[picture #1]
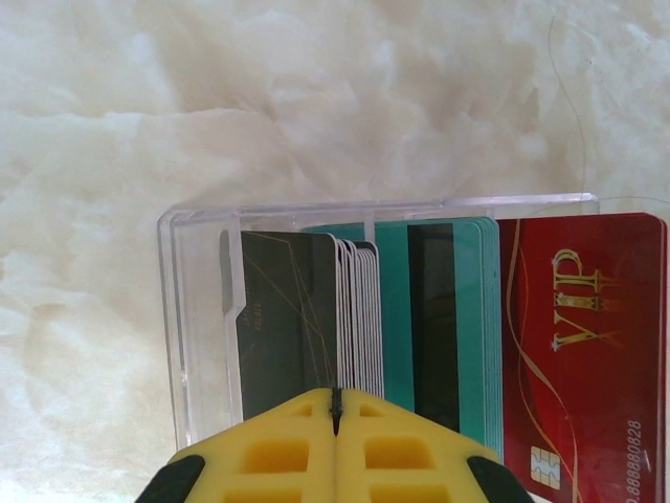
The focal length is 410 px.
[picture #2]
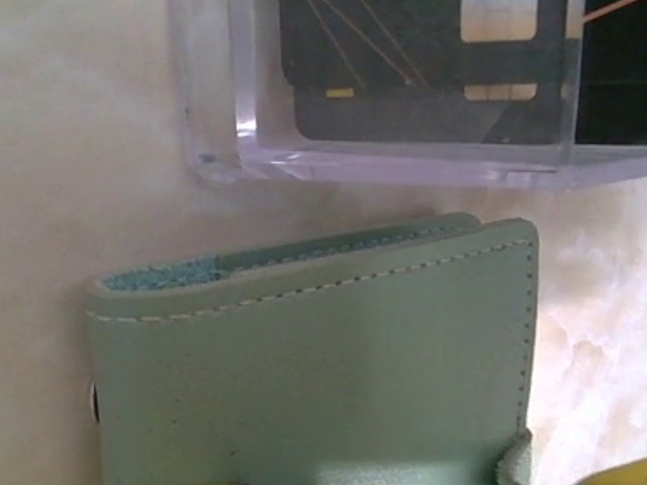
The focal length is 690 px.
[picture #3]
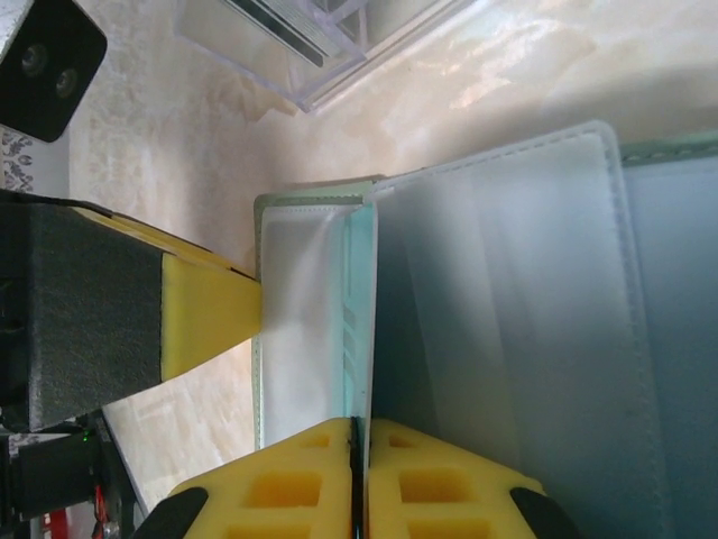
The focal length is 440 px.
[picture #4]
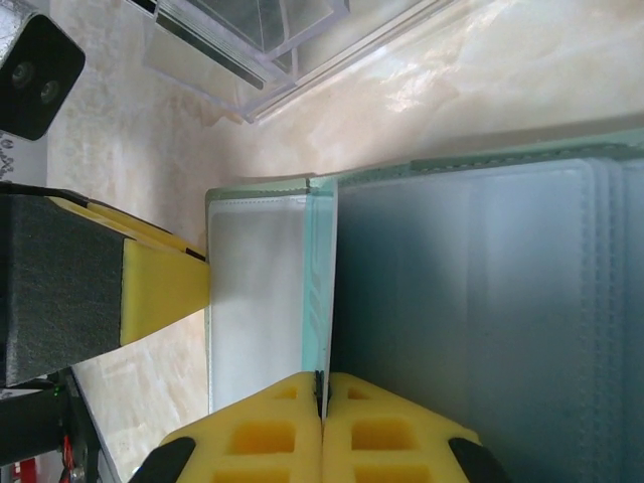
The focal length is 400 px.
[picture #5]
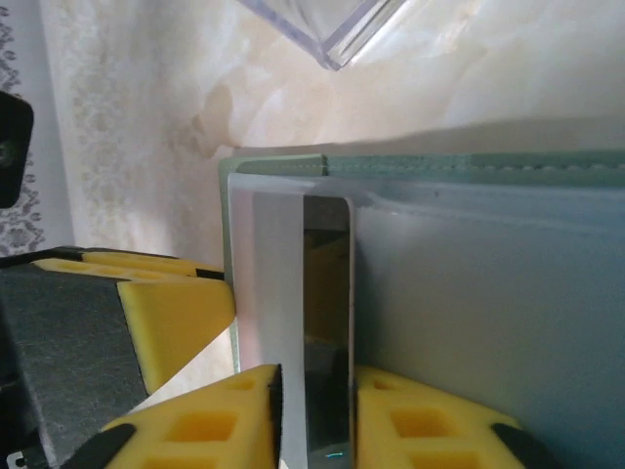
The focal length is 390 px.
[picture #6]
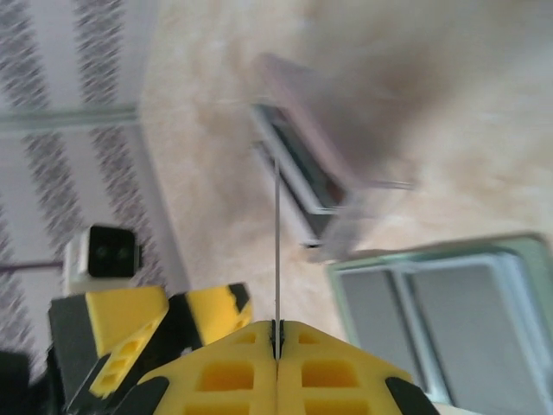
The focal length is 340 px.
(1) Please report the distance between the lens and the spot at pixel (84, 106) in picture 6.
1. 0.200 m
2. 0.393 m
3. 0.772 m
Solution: 3
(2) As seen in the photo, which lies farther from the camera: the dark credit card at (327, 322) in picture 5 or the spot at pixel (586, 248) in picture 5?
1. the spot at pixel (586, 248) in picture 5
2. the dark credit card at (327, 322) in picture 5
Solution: 2
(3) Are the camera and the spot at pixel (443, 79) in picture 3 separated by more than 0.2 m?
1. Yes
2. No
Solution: 2
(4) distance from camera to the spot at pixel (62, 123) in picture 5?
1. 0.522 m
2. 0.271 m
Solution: 1
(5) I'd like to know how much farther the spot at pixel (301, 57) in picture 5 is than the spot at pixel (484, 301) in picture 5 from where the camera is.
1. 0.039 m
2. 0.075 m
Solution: 1
